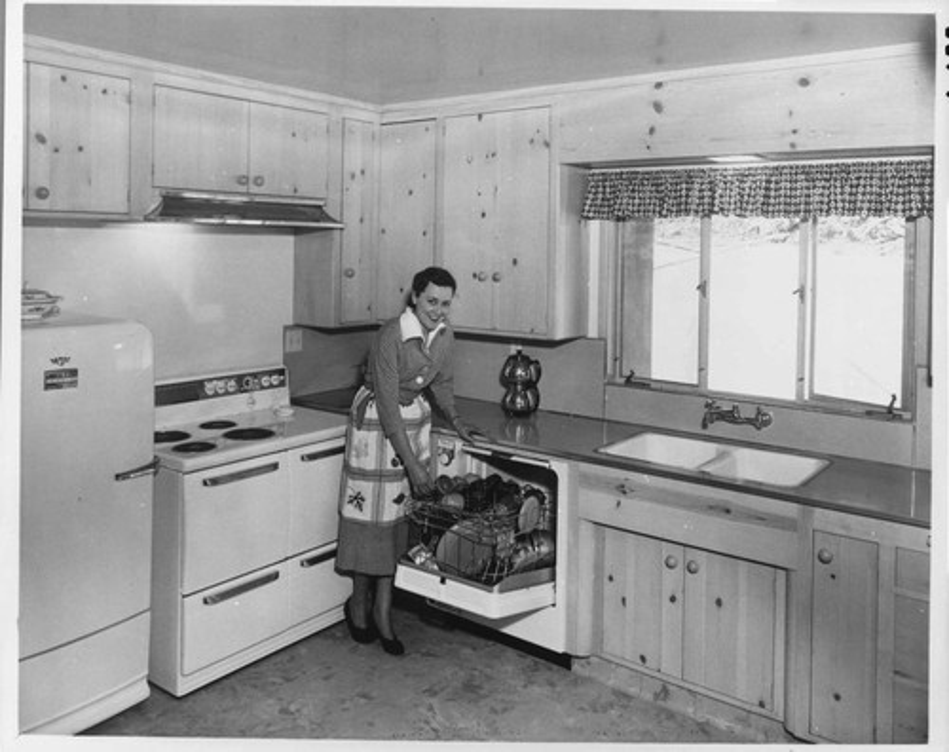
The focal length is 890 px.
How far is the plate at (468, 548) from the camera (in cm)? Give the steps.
Edges: (435, 548), (495, 548)
Actual size ≈ 20.9 cm
Size in pixels = 495 - 435 = 60 px
Distance from the camera = focal length × actual size / size in pixels = 890 × 20.9 / 60 = 310.0 cm
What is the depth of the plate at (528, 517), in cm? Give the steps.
Edges: (531, 495), (528, 532)
Actual size ≈ 13.3 cm
Size in pixels = √((531 - 528)² + (532 - 495)²) = 37 px
Distance from the camera = focal length × actual size / size in pixels = 890 × 13.3 / 37 = 319.9 cm
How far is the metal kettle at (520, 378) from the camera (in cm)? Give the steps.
Edges: (521, 349), (515, 416)
Actual size ≈ 29.6 cm
Size in pixels = √((521 - 515)² + (416 - 349)²) = 67 px
Distance from the camera = focal length × actual size / size in pixels = 890 × 29.6 / 67 = 393.2 cm
